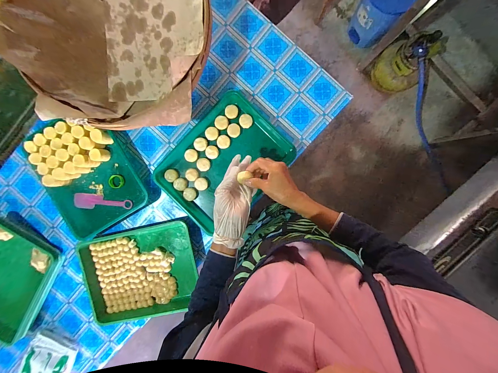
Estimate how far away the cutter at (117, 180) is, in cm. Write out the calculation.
Edges: (108, 181), (125, 181)
True span across the view ≈ 5.5 cm
Apparent span = 125 − 108 = 17 px
Focal length ≈ 210 px
Distance = focal length × true span ÷ apparent span = 210 × 5.5 ÷ 17 = 67.9 cm
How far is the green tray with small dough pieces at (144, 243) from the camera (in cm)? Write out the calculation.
Edges: (85, 283), (195, 258)
True span across the view ≈ 36.3 cm
Apparent span = √((195 − 85)² + (283 − 258)²) = 113 px
Distance = focal length × true span ÷ apparent span = 210 × 36.3 ÷ 113 = 67.5 cm
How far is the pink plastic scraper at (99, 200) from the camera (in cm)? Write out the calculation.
Edges: (73, 200), (132, 204)
True span across the view ≈ 19.5 cm
Apparent span = √((132 − 73)² + (204 − 200)²) = 59 px
Distance = focal length × true span ÷ apparent span = 210 × 19.5 ÷ 59 = 69.4 cm
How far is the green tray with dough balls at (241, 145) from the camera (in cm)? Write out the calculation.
Edges: (268, 121), (182, 209)
True span across the view ≈ 37.4 cm
Apparent span = √((268 − 182)² + (209 − 121)²) = 123 px
Distance = focal length × true span ÷ apparent span = 210 × 37.4 ÷ 123 = 63.9 cm
